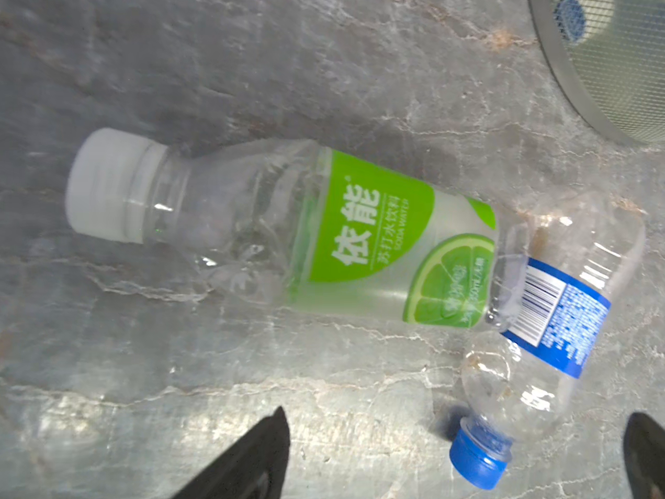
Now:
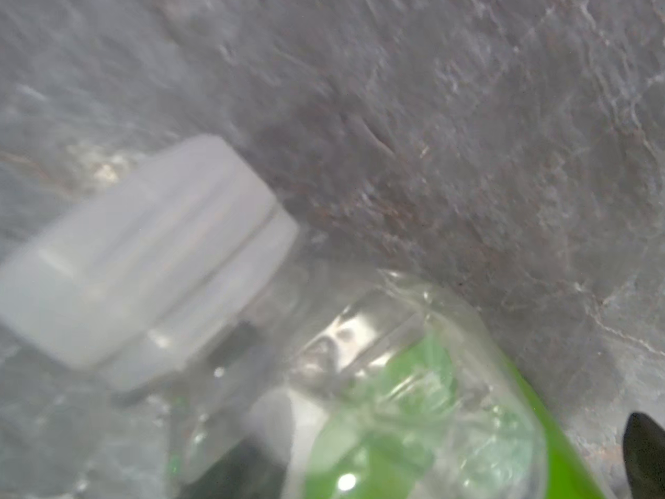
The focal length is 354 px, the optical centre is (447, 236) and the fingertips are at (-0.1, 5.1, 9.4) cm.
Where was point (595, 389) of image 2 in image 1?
[443, 173]
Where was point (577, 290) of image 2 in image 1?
[386, 120]
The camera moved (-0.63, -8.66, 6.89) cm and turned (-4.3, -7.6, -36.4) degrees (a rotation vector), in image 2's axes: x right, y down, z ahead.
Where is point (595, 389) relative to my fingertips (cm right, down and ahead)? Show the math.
Same point in image 1: (443, 173)
Lens distortion: small
Without the rotation = (443, 173) rotated by (4.3, 7.6, 36.4) degrees = (535, 171)
Shift in y = 171 − 389 = -218 px
Pixels from centre = 171 − 236 = -65 px
Depth = (focal length × move down − pixels from centre × move ahead) / shift = (354 × (-8.66) − (-65) × 6.89) / (-218) = (-3065.64 − (-447.85)) / (-218) = -2617.79 / (-218) = 12.0 cm
Right of the camera ≈ 5.0 cm
Down from the camera ≈ 4.8 cm
From the fingertips = (right, down, depth) − fingertips = (5.0, 4.8, 12.0) − (-0.1, 5.1, 9.4) = (5.1, -0.3, 2.6) cm
Would the fingertips close on that exact spot? no
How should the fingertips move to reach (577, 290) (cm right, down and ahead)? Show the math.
Same point in image 1: (386, 120)
Lens distortion: small
Without the rotation = (386, 120) rotated by (4.3, 7.6, 36.4) degrees = (520, 92)
Shift in y = 92 − 290 = -198 px
Pixels from centre = 92 − 236 = -144 px
Depth = (focal length × move down − pixels from centre × move ahead) / shift = (354 × (-8.66) − (-144) × 6.89) / (-198) = (-3065.64 − (-992.16)) / (-198) = -2073.48 / (-198) = 10.5 cm
Right of the camera = (x − centre x) × depth / focal length = (577 − 447) × 10.5 / 354 = 3.9 cm
Down from the camera = (y − centre y) × depth / focal length = (290 − 236) × 10.5 / 354 = 1.6 cm
From the fingertips = (right, down, depth) − fingertips = (3.9, 1.6, 10.5) − (-0.1, 5.1, 9.4) = (4.0, -3.5, 1.1) cm
Would the fingertips close on that exact spot? no
